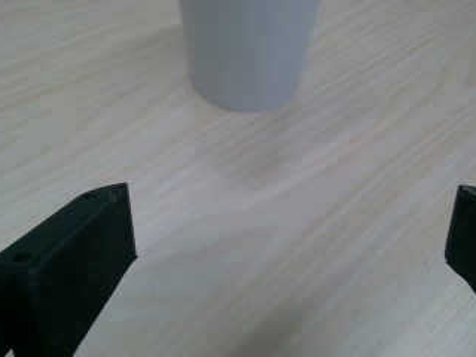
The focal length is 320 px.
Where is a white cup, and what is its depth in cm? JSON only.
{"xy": [247, 34], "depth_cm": 17.4}
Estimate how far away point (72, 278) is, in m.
0.064
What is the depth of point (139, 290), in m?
0.156
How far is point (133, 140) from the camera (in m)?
0.202
